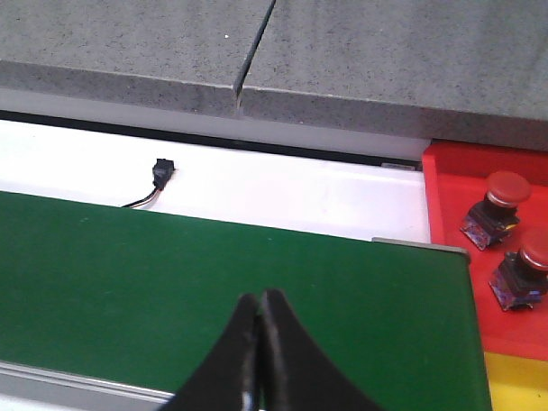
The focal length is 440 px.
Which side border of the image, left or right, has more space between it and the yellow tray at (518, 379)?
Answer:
left
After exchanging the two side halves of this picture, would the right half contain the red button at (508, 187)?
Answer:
no
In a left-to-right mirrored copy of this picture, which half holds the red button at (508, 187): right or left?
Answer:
left
